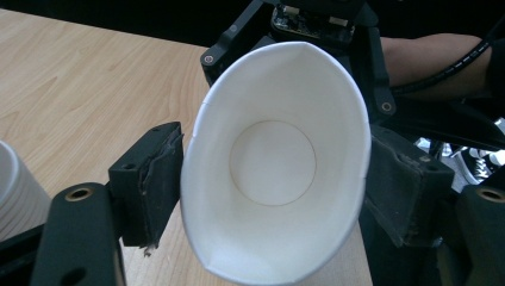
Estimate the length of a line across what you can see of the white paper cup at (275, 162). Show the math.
Real size: about 6.0 cm
Endpoints: (189, 149), (363, 177)
Size in pixels = sqrt((363 - 189)^2 + (177 - 149)^2) = 176 px
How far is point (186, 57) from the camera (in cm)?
42.0
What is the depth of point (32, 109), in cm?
29.2
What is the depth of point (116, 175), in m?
0.07
